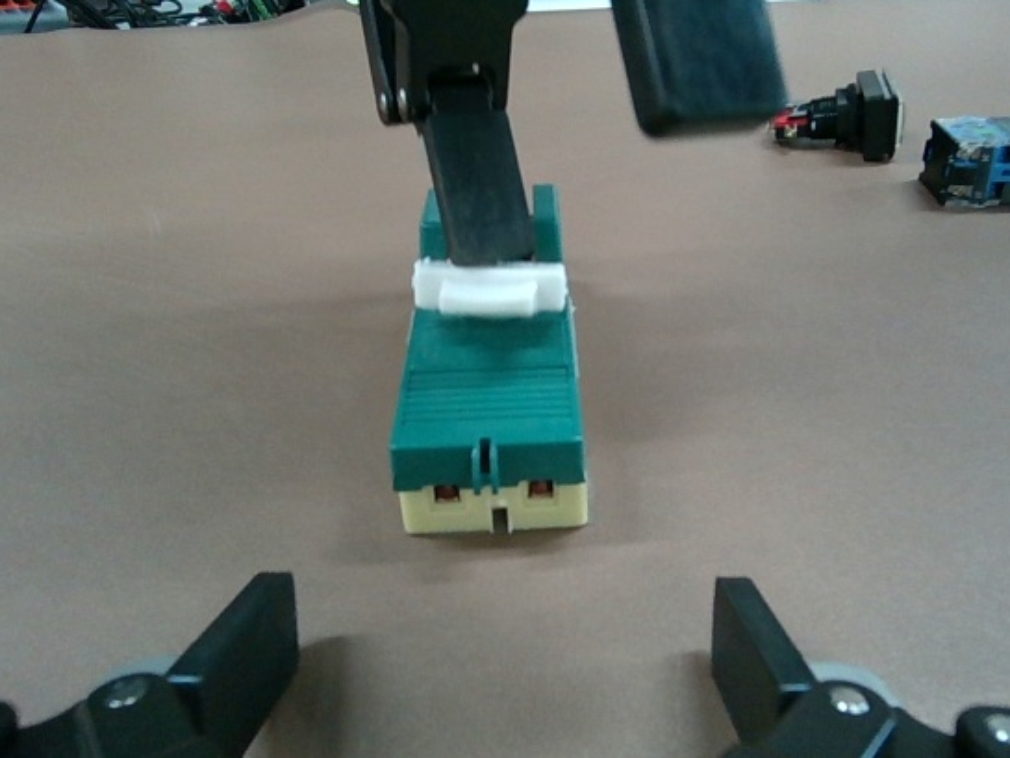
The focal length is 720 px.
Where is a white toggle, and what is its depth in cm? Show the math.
Pixel: (488, 288)
Edges: (412, 287), (567, 292)
Size in the image = √((567 - 412)² + (292 - 287)²) = 155 px
Real size ≈ 4.0 cm
Distance = focal length · real size / size in the image = 720 · 4.0 / 155 = 18.6 cm
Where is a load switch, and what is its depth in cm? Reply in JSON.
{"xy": [492, 395], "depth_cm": 17.0}
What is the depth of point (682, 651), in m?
0.15
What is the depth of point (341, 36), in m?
0.62
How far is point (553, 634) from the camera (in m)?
0.15
